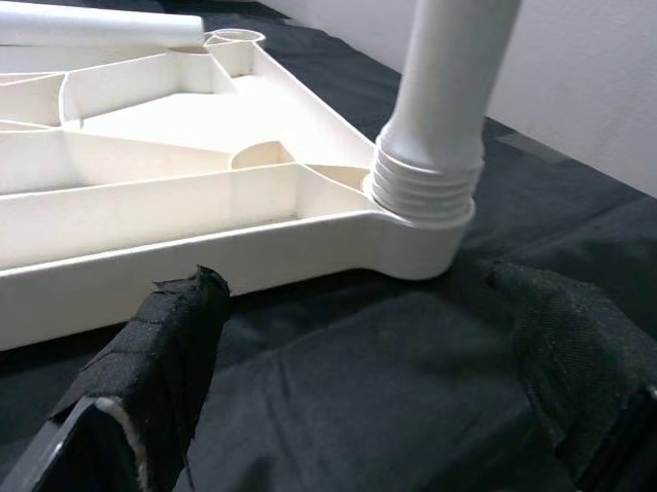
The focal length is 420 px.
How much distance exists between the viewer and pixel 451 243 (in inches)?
8.56

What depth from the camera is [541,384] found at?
7.9cm

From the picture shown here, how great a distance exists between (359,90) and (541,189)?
0.818ft

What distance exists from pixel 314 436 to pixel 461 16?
16.8cm

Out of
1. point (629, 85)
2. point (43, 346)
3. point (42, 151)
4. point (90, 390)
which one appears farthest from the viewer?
point (629, 85)

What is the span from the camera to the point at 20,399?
149mm

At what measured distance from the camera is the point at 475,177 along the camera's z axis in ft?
0.660

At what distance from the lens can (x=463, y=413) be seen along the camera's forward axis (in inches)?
6.53

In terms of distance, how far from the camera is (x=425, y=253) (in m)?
0.213

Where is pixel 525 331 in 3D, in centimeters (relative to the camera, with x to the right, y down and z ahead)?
(4.1, 1.8, 8.6)

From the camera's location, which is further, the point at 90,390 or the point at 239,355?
the point at 239,355

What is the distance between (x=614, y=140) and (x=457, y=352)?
351 millimetres

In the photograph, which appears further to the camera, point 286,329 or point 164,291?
point 286,329

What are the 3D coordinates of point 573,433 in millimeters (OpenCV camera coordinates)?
(42, 32, 70)

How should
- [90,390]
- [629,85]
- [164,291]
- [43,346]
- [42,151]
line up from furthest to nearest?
[629,85], [42,151], [43,346], [164,291], [90,390]

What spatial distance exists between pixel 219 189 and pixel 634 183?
15.98 inches

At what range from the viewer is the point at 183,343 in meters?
0.074

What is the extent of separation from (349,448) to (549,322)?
100 mm

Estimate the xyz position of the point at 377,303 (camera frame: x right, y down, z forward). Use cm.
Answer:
(2.4, 2.9, 20.9)

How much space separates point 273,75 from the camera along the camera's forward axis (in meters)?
0.398

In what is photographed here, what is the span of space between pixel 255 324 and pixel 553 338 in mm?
138

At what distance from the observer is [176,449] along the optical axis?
72 mm
